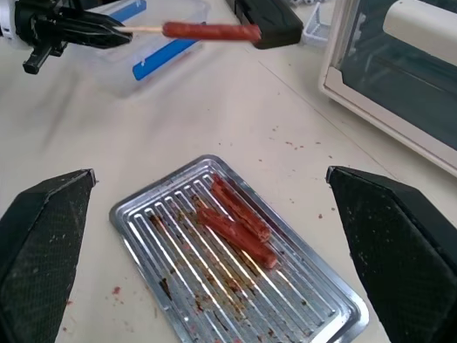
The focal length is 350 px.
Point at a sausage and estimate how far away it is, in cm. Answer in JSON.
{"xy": [226, 196], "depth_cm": 35.3}
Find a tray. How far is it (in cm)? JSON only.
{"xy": [230, 308], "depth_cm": 29.2}
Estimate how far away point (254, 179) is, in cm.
38.7
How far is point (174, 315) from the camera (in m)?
0.292
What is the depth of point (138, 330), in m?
0.288
